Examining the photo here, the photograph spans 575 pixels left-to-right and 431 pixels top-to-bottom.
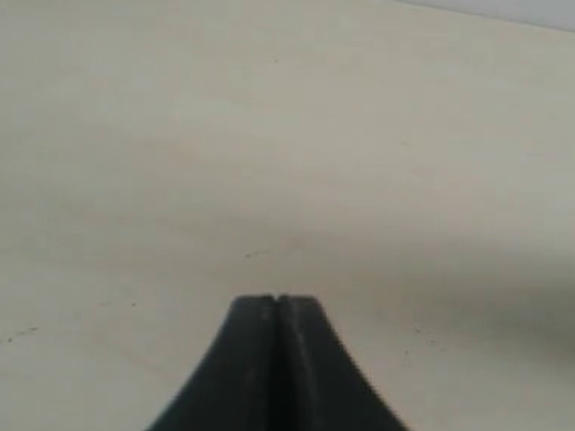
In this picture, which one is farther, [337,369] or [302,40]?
[302,40]

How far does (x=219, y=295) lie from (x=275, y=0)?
34.2 cm

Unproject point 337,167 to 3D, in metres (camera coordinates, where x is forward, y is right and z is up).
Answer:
(0.452, 0.030, 0.029)

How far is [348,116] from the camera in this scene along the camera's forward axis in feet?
1.637

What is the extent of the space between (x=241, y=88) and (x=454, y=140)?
0.147 metres

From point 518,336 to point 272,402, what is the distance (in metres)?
0.296

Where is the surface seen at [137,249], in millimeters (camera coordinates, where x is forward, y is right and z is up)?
(373, -75, -17)

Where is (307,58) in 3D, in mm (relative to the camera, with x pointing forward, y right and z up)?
(553, 15, 118)

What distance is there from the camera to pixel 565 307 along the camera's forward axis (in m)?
0.392

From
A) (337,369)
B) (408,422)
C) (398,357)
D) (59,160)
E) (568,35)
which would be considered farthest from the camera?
(568,35)

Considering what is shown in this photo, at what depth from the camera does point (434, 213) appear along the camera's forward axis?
0.434 metres

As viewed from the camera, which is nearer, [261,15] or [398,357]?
[398,357]

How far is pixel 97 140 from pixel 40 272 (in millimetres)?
110

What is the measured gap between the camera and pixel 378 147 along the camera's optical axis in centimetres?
47.5

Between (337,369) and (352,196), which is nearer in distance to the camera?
(337,369)

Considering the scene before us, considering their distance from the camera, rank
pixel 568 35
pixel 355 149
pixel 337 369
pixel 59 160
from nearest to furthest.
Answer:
pixel 337 369 → pixel 59 160 → pixel 355 149 → pixel 568 35

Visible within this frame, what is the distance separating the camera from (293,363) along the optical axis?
96mm

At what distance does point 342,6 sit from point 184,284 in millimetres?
356

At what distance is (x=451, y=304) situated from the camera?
0.380 meters

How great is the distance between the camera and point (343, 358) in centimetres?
9.7

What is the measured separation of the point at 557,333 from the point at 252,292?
0.151m

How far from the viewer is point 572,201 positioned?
0.465 meters

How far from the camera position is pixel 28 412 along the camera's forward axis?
298 millimetres
